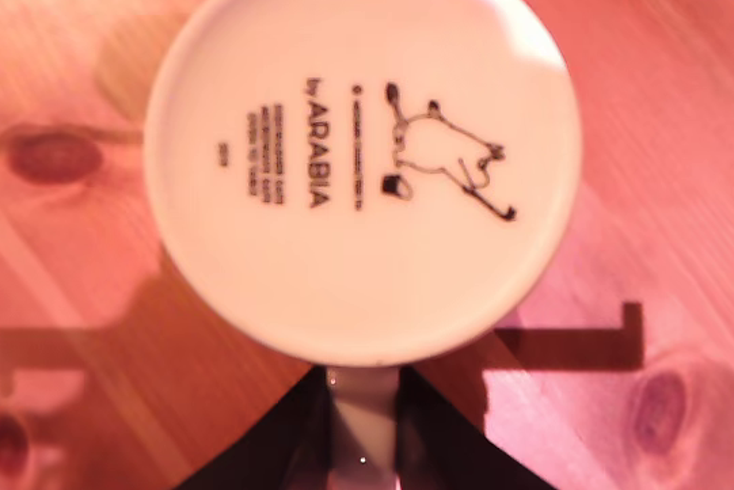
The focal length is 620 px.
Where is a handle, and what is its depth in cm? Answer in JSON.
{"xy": [362, 392], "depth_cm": 11.2}
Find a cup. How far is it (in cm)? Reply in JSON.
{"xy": [362, 145], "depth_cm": 9.7}
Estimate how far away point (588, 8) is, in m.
0.18
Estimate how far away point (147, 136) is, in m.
0.10
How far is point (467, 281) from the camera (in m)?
0.09
